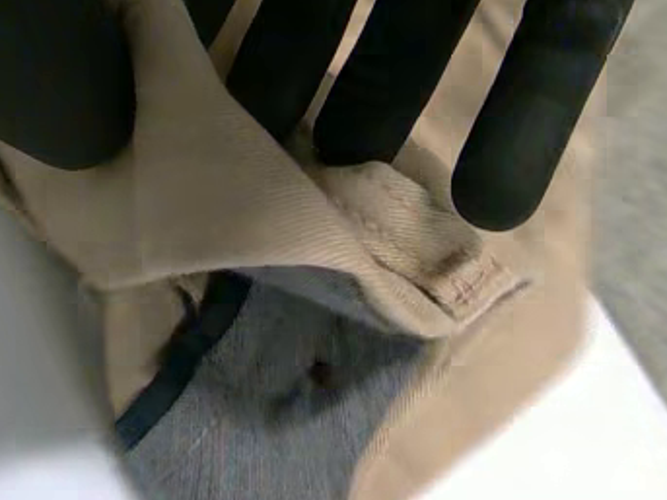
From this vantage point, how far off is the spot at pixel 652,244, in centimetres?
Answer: Approximately 56.2 cm.
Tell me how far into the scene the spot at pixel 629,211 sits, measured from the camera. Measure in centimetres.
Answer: Approximately 56.8 cm.
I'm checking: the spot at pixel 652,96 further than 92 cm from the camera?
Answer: No.
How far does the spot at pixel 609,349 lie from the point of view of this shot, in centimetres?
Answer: Approximately 50.9 cm.
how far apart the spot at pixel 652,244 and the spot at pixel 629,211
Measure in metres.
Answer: Approximately 0.028 m.
